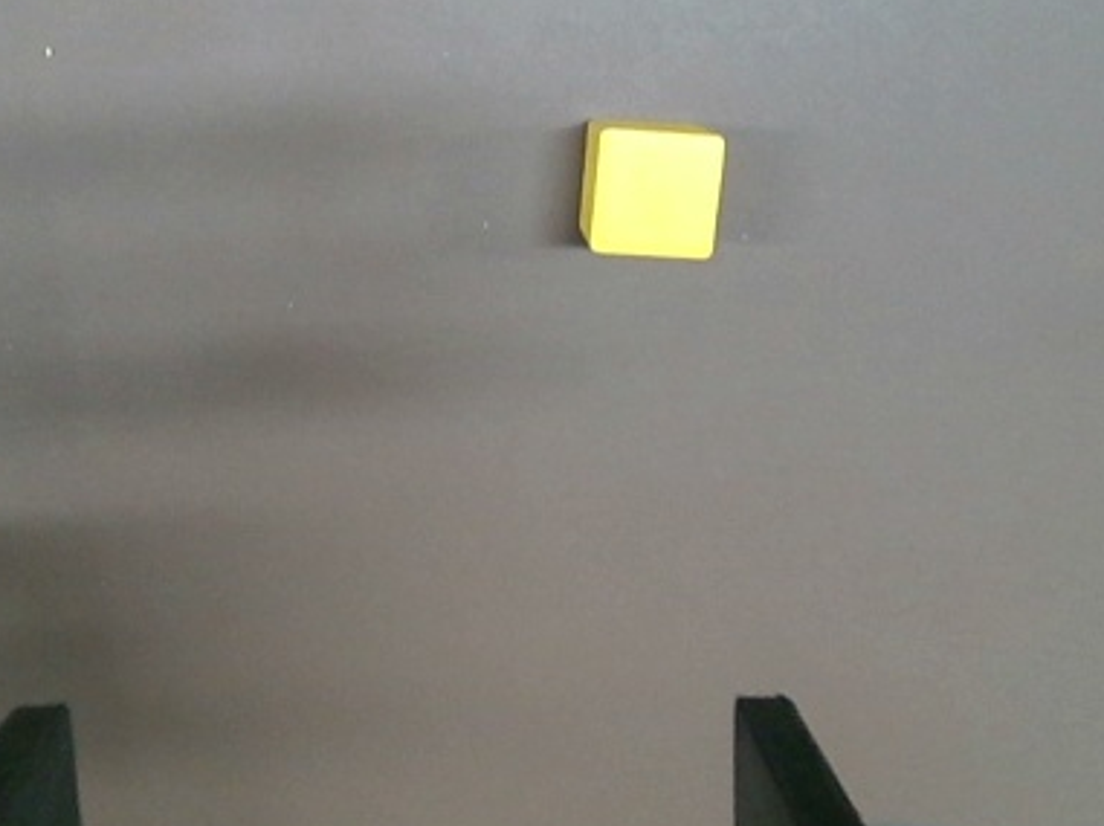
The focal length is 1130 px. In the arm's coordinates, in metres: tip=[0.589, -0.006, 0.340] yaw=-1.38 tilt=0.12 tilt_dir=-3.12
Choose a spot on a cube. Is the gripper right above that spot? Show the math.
Cube: at (653, 186)
Going straight down, the gripper lands at: (461, 267)
Gap right in the image ≈ 0.077 m
Gap up in the image ≈ 0.040 m
Image right, in the arm's axes = (cos(yaw), sin(yaw)) = (cos(-1.38), sin(-1.38)) = (0.190, -0.982)
Image up, in the arm's axes = (-sin(yaw), cos(yaw)) = (0.982, 0.190)
Move = gap right · image right + gap up · image up = 0.077 · (0.190, -0.982) + 0.040 · (0.982, 0.190) = (0.054, -0.068) m
Target = tip + move = (0.589, -0.006) + (0.054, -0.068) = (0.643, -0.074) m
Distance to move = √(0.054² + (-0.068)²) = 0.087 m
Lined up (within 0.02 m)? 0.087 ≥ 0.02, so no
